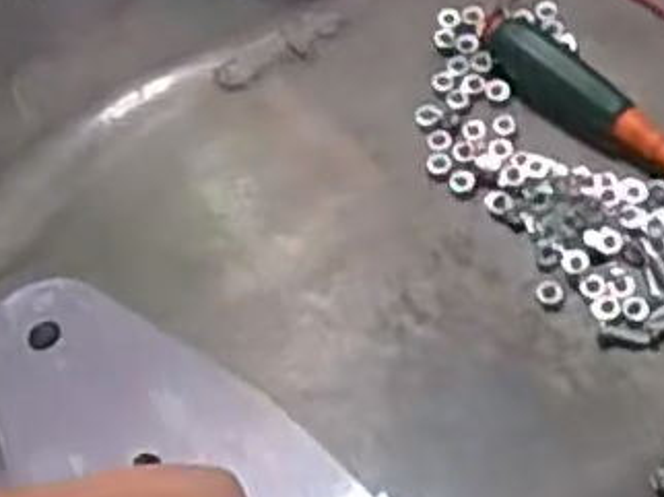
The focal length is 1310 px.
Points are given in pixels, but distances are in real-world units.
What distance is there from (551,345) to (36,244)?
146 mm

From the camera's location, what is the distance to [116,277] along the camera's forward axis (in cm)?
36.6

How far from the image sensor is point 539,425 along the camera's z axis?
0.338 metres

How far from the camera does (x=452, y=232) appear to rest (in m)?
0.366

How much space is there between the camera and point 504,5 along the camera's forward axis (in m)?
0.395

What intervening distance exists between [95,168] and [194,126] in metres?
0.030

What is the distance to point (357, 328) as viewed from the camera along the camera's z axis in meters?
0.355

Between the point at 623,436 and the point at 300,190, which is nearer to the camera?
the point at 623,436

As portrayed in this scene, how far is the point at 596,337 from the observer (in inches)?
13.59

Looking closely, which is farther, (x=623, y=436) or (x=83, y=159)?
(x=83, y=159)

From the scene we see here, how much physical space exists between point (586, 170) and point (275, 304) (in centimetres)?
9.5

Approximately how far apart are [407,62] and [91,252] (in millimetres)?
108

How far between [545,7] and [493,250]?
8.3 cm

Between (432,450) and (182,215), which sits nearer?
(432,450)

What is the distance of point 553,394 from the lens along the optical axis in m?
0.342

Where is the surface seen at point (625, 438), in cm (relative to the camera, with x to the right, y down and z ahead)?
(7.5, 4.9, 33.2)

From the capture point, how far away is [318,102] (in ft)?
1.288

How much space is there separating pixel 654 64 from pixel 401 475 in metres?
0.144

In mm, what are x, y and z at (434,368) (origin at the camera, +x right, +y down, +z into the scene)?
(27, 32, 348)

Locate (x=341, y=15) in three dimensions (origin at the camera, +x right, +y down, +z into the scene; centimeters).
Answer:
(0.3, -7.2, 40.5)

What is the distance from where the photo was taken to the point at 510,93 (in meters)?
0.384
